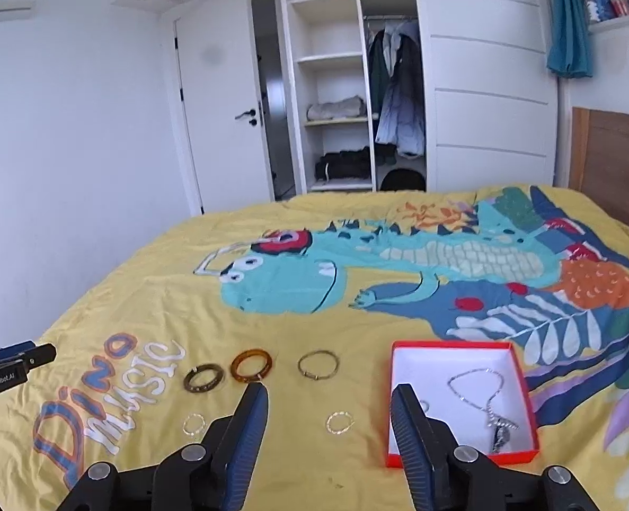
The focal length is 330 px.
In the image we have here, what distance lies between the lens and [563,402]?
1.139ft

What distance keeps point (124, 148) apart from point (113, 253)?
715mm

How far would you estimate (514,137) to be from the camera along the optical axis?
4.597ft

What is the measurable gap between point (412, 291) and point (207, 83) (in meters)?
2.117

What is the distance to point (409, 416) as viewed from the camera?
3.56 inches

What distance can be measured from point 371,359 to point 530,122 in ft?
5.216

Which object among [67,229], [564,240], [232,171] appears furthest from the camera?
[232,171]

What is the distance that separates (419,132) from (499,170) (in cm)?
46.6

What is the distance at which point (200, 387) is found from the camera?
1.654 feet

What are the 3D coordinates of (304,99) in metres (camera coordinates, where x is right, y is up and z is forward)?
(-0.063, 0.888, 1.706)

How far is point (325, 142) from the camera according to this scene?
2089 millimetres

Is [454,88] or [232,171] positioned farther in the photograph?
[232,171]

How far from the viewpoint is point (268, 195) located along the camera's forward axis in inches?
83.51

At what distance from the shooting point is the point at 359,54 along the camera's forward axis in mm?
1474

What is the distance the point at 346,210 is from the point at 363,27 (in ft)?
3.540

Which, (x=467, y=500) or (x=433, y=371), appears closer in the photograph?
(x=467, y=500)

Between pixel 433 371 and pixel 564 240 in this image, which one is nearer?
pixel 433 371

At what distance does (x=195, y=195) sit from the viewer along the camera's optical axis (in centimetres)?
256.5

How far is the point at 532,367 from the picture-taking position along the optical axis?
0.432 metres

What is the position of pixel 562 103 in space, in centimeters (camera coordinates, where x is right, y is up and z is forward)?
(128.0, 88.6, 123.3)

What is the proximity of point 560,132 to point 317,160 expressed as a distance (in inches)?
56.85

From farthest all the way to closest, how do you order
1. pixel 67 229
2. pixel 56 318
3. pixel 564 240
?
pixel 67 229 > pixel 56 318 > pixel 564 240

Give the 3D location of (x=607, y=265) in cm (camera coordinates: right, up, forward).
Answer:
(68.6, 1.2, 54.4)
